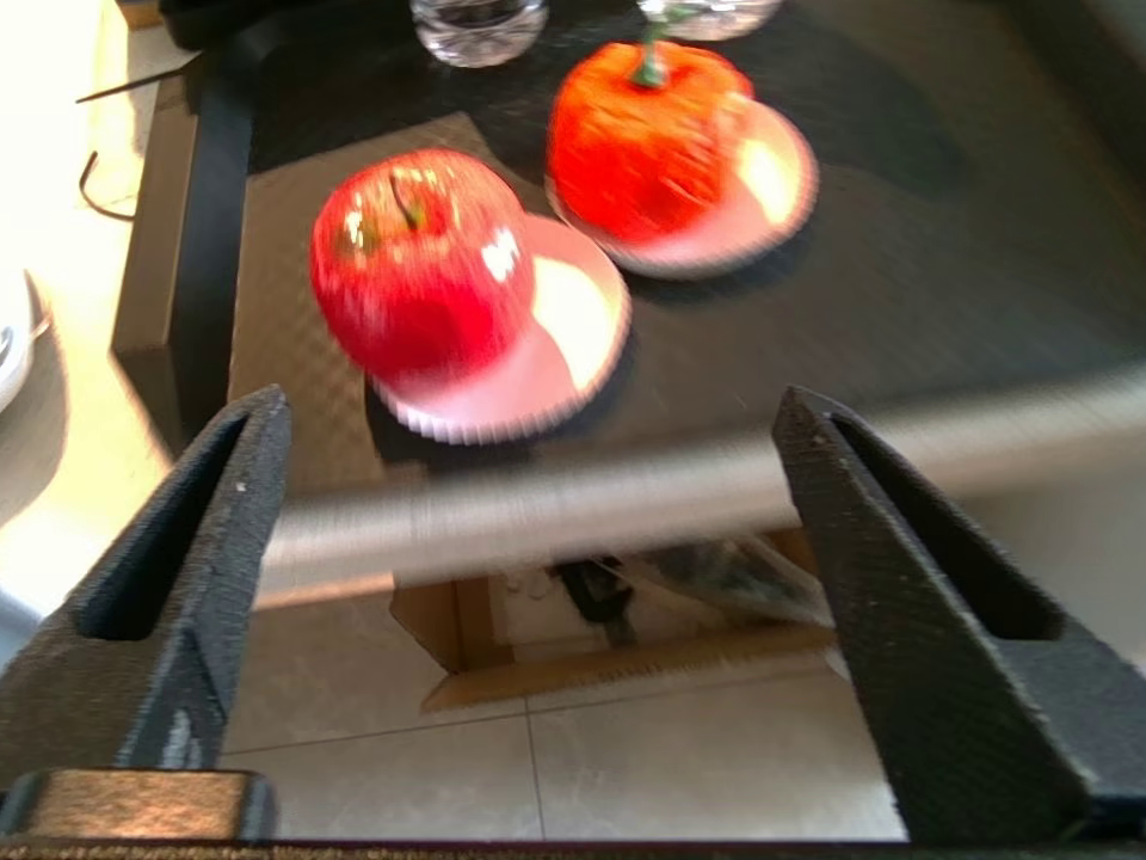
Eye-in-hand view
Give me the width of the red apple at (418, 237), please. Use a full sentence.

The red apple at (418, 237) has a width of 7.3cm.

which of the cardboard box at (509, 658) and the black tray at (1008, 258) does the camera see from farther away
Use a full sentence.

Of the cardboard box at (509, 658) and the black tray at (1008, 258), the more distant from the viewpoint is the cardboard box.

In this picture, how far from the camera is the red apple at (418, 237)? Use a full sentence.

The estimated depth of the red apple at (418, 237) from the camera is 24.6cm.

